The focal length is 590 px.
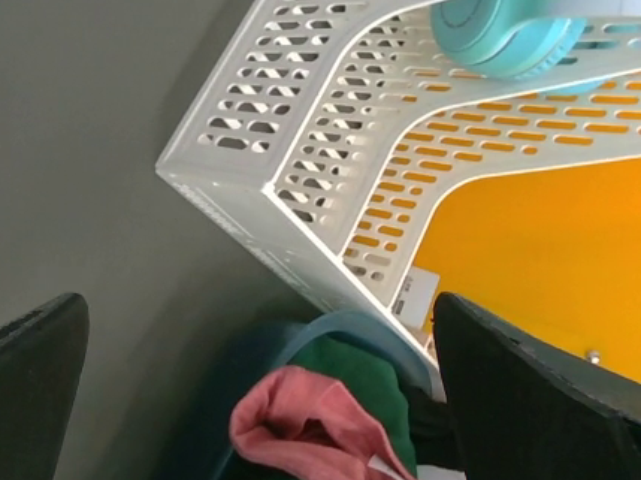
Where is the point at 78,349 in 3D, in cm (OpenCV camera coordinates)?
(-5.8, 2.6, 13.6)

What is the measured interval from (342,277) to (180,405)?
0.472 feet

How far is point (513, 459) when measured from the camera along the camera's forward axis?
105 millimetres

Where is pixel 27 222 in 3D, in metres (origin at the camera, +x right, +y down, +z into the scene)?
(-0.147, -0.009, 0.282)

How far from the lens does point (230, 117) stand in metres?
0.329

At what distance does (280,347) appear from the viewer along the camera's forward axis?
38.9 cm

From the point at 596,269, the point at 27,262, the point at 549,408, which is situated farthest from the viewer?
the point at 596,269

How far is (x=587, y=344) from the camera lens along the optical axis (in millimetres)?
425

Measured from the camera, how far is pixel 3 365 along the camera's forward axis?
0.096 m

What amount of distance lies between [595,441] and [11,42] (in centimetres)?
27.8

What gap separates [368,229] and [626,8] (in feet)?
0.760

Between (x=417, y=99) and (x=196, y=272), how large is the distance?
18.4cm

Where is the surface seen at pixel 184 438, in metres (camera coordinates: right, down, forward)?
(-0.093, 0.135, 0.395)

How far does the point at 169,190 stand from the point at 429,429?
289mm

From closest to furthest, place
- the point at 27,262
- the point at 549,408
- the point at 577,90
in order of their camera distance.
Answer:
the point at 549,408, the point at 27,262, the point at 577,90

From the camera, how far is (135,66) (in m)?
0.311

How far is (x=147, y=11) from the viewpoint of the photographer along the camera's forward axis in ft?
1.016

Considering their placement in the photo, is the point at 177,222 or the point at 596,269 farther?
the point at 596,269

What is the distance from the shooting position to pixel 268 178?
288mm

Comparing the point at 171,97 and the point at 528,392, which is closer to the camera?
the point at 528,392

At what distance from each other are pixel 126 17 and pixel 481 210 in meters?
0.293

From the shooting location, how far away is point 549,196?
45.6 centimetres

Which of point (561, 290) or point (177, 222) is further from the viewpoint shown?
point (561, 290)
